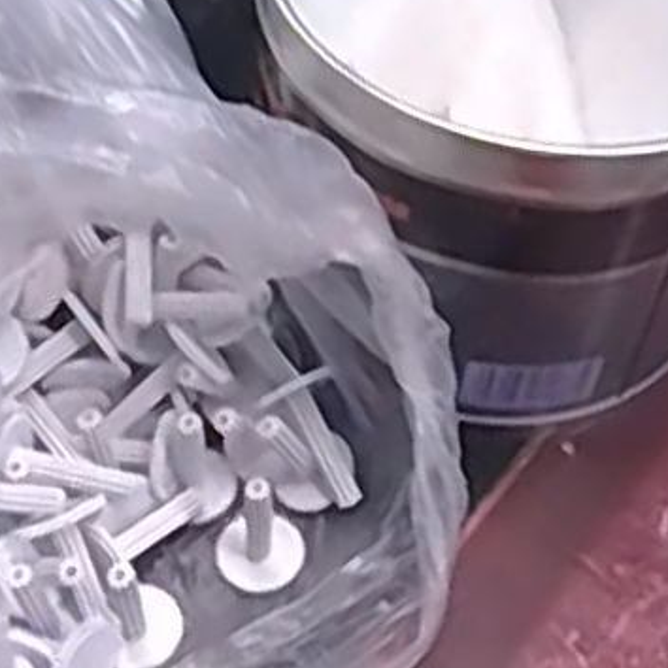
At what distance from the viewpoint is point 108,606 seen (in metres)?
0.31

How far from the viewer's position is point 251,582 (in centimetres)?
32.2

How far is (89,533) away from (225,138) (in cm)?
9.6

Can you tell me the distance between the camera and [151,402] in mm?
329

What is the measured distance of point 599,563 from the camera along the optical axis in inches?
12.99

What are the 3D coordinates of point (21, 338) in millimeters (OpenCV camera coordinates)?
(-71, 1, 316)

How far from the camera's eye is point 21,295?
31.3cm

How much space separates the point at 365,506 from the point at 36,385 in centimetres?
8.1

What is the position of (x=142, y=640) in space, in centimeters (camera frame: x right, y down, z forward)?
(-4.3, 6.8, 31.2)

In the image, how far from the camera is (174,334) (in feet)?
1.06

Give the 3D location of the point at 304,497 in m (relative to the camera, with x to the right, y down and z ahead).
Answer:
(-0.007, 0.039, 0.331)

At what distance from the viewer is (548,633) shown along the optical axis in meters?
0.32

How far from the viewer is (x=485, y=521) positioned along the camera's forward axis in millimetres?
335

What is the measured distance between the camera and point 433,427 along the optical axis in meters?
0.29

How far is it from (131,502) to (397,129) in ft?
0.34
